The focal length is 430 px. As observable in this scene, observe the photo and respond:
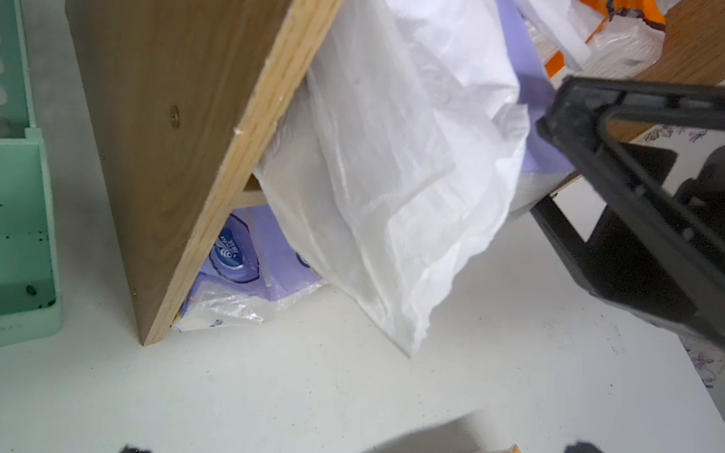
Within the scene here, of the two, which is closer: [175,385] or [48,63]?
[175,385]

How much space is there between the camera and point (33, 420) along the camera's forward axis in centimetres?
22.6

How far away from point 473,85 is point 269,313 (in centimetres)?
18.3

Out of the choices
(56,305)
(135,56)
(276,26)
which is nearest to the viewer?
(276,26)

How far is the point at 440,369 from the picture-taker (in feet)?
1.226

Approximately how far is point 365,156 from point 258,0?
4.2 cm

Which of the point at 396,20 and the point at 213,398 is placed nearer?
the point at 396,20

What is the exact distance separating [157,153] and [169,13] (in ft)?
0.183

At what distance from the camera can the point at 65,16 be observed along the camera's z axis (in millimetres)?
336

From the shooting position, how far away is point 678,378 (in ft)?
1.863

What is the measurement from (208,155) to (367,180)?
5.3cm

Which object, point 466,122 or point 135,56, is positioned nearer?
point 466,122

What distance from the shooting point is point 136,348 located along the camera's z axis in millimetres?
264

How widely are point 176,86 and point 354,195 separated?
0.082 metres

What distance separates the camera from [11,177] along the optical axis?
21.2 centimetres

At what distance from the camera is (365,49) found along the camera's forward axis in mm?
107

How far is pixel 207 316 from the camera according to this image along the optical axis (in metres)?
0.244

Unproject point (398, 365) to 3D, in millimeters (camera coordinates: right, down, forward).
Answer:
(29, 107, 354)

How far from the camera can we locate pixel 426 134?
0.103 metres

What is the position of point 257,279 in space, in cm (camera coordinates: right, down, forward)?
(-6.3, 2.9, 25.6)

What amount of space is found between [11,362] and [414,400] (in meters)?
0.267

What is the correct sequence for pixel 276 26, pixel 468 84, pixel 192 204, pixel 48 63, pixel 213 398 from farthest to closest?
pixel 48 63, pixel 213 398, pixel 192 204, pixel 468 84, pixel 276 26

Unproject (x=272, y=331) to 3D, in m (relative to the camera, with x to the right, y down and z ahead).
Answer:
(-0.066, 0.071, 0.312)
